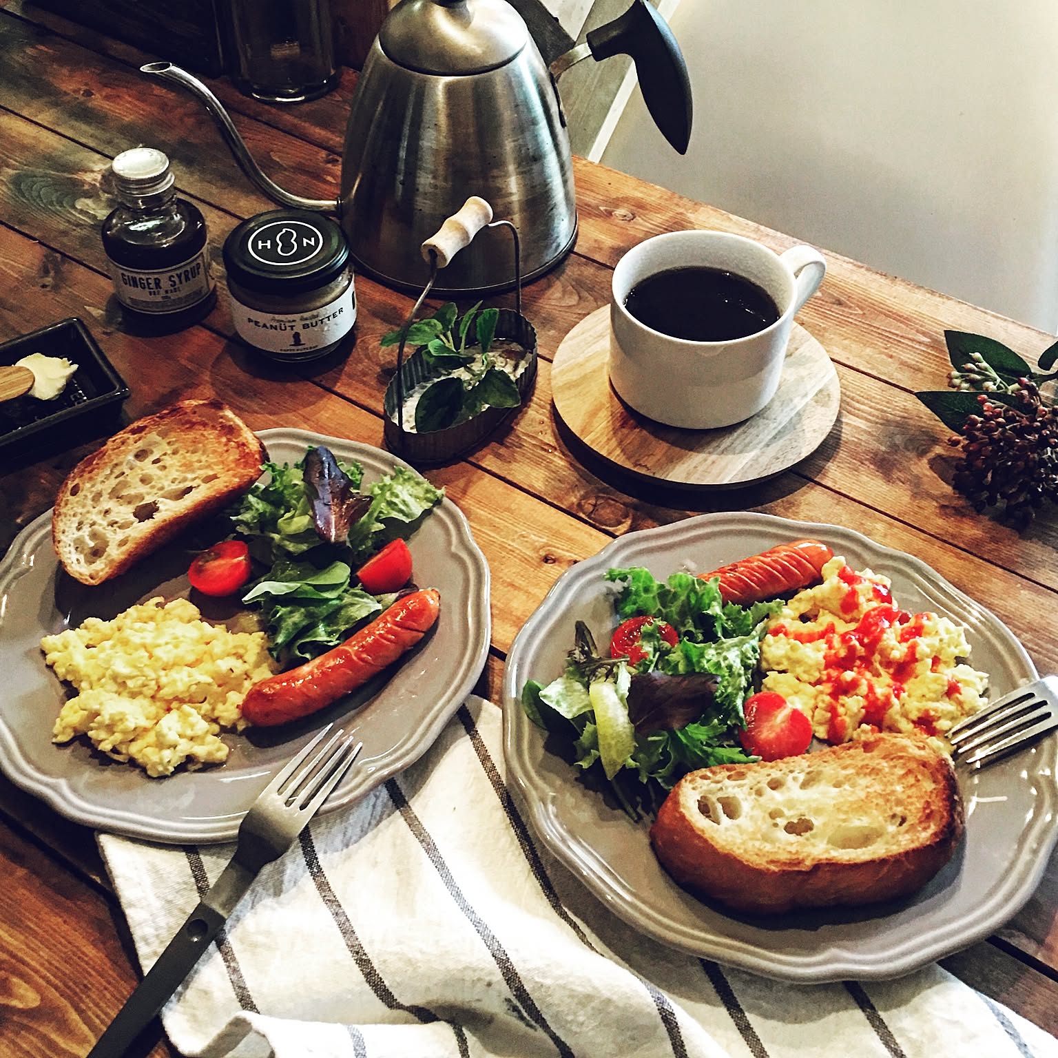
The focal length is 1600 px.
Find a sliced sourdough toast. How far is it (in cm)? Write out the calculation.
Position in the image: (813, 825)
Edges: (655, 848), (961, 806)
Size in the image = √((961 - 655)² + (848 - 806)²) = 309 px
Physical size ≈ 12.8 cm
Distance = focal length · physical size / size in the image = 1600 · 12.8 / 309 = 66.3 cm
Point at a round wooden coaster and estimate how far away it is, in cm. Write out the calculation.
Position in the image: (695, 448)
Edges: (556, 403), (828, 428)
Size in the image = √((828 - 556)² + (428 - 403)²) = 273 px
Physical size ≈ 14.4 cm
Distance = focal length · physical size / size in the image = 1600 · 14.4 / 273 = 84.4 cm
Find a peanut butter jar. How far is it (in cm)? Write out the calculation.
Position in the image: (290, 284)
Edges: (273, 209), (308, 359)
Size in the image = √((308 - 273)² + (359 - 209)²) = 154 px
Physical size ≈ 8.1 cm
Distance = focal length · physical size / size in the image = 1600 · 8.1 / 154 = 84.2 cm
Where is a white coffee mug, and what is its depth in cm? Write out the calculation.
Position in the image: (707, 364)
Edges: (635, 408), (791, 248)
Size in the image = √((791 - 635)² + (408 - 248)²) = 223 px
Physical size ≈ 11.5 cm
Distance = focal length · physical size / size in the image = 1600 · 11.5 / 223 = 82.5 cm
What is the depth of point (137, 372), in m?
0.885
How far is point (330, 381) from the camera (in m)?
0.882
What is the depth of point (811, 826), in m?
0.668
